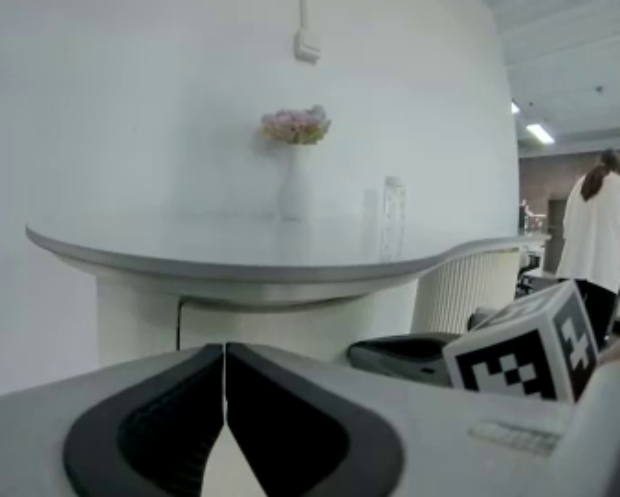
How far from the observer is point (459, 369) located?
0.178 m

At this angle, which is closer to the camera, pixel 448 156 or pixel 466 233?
pixel 448 156

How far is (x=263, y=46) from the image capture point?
0.734 meters

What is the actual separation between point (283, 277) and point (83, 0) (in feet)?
3.087

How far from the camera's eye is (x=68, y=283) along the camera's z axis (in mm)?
522

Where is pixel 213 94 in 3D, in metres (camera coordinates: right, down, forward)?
(-0.254, -0.435, 0.669)

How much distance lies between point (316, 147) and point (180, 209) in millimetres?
484

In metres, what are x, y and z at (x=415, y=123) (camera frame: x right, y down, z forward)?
(0.486, -0.529, 1.166)

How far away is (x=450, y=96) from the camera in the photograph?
1334 mm

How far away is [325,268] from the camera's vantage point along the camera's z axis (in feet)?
0.491

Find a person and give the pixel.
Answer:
(602, 228)

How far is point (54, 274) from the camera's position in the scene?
0.498 meters

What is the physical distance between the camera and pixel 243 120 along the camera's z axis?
2.390ft

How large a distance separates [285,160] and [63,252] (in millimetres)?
754

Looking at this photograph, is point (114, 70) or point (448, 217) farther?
point (448, 217)

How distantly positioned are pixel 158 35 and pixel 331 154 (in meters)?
0.660

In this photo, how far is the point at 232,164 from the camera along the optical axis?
2.388 feet
